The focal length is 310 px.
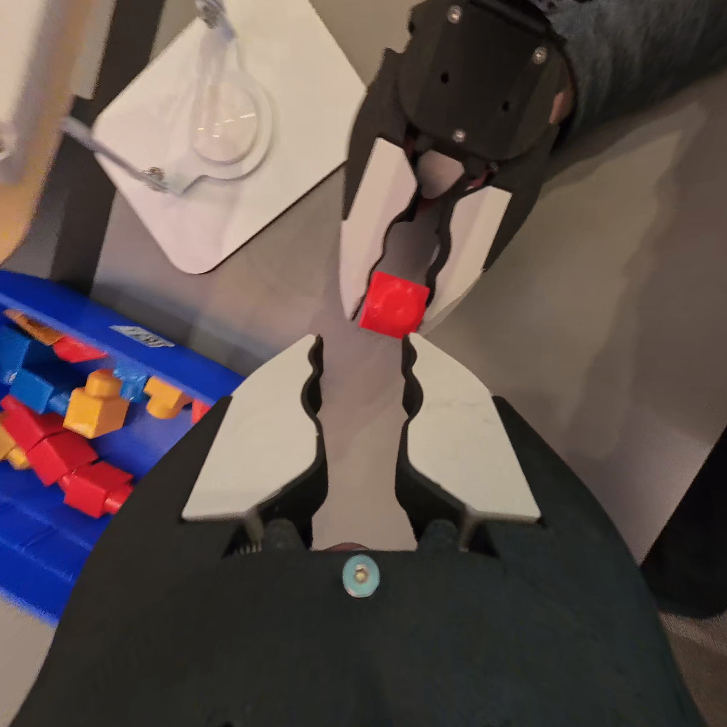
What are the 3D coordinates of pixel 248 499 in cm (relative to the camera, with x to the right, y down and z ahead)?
(-2.4, 2.9, 6.4)

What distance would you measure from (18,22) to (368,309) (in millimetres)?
152

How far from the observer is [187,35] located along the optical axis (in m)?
0.261

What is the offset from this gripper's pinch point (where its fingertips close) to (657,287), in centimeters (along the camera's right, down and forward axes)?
(23.9, -5.1, 10.4)

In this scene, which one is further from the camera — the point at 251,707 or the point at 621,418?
the point at 621,418

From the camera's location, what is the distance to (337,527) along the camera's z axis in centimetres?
30.2

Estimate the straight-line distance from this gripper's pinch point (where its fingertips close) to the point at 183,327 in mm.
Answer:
234

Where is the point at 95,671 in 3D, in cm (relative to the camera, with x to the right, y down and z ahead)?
(-3.5, 4.0, 4.0)

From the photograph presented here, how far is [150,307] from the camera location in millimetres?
298

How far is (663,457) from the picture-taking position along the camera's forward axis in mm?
260

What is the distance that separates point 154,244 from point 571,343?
38.9cm

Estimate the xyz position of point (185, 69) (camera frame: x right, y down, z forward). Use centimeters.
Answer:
(-15.4, -25.5, 26.4)

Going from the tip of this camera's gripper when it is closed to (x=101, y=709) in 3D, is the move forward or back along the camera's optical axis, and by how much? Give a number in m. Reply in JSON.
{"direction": "back", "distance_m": 0.106}

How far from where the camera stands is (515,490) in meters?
0.066

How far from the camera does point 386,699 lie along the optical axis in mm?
38

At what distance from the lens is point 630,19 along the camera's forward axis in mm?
175

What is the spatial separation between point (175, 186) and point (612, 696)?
14.49 inches

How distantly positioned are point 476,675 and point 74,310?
33.0 cm

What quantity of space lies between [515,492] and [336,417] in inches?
9.18

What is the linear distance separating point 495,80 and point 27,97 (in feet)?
0.604

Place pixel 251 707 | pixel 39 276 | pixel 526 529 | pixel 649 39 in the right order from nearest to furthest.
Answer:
pixel 251 707
pixel 526 529
pixel 649 39
pixel 39 276

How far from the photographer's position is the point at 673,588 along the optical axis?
30.8cm

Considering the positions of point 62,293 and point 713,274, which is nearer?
point 713,274

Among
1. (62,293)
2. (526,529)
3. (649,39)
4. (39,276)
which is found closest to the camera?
(526,529)

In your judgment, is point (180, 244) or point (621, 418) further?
point (180, 244)

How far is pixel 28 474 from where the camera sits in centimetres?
30.6

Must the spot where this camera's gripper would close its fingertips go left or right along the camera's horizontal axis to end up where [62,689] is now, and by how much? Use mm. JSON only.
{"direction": "left", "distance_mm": 40}
